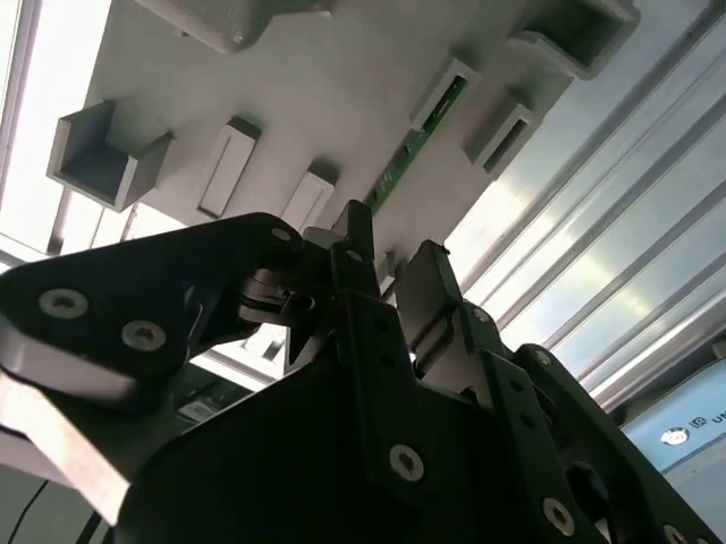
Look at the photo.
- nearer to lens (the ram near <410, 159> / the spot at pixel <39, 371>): the spot at pixel <39, 371>
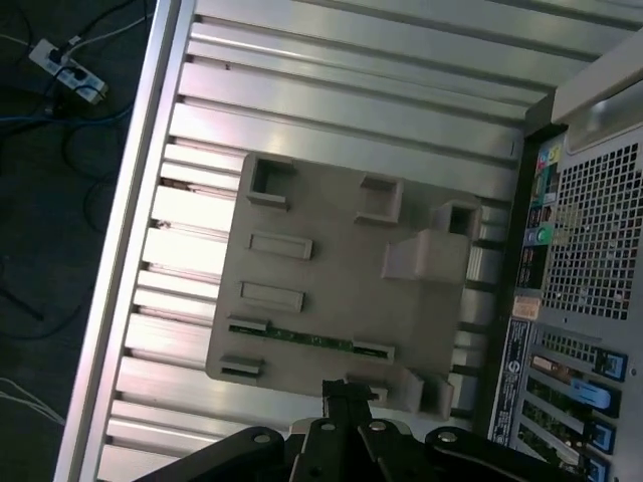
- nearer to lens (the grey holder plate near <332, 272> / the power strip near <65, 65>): the grey holder plate
